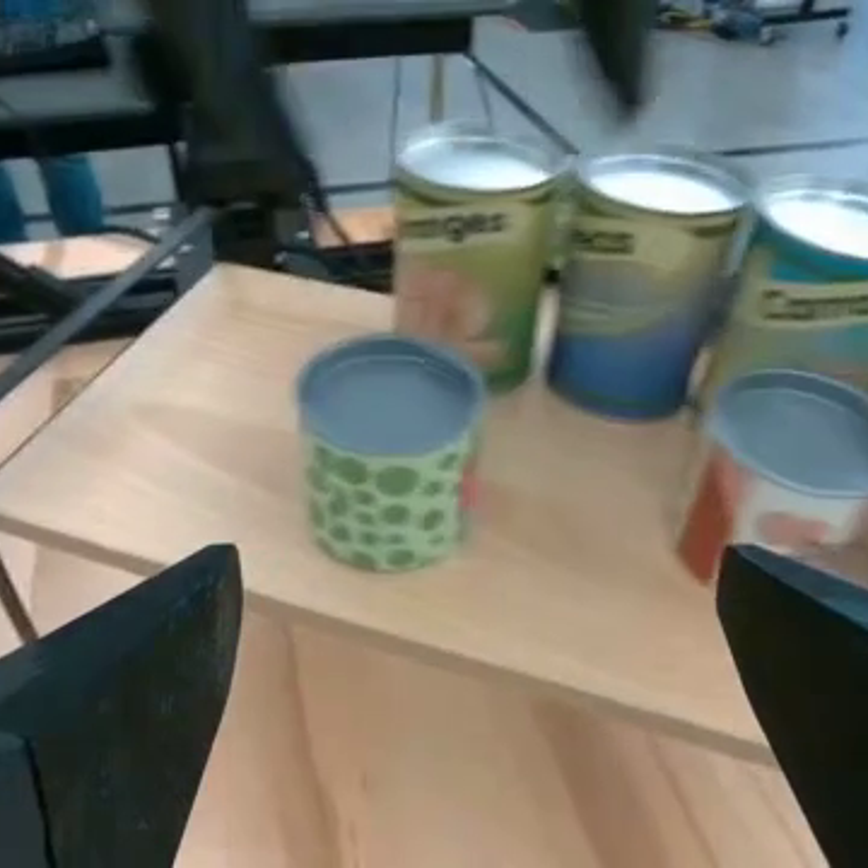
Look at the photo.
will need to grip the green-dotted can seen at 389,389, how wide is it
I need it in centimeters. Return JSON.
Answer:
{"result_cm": 5.4}
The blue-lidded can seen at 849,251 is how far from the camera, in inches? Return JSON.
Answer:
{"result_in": 10.0}
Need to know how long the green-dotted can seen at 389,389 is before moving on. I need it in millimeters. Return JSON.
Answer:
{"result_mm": 81}
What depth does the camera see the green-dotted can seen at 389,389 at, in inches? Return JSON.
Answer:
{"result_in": 10.3}
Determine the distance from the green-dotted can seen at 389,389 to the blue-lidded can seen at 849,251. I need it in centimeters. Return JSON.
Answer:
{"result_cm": 15.8}
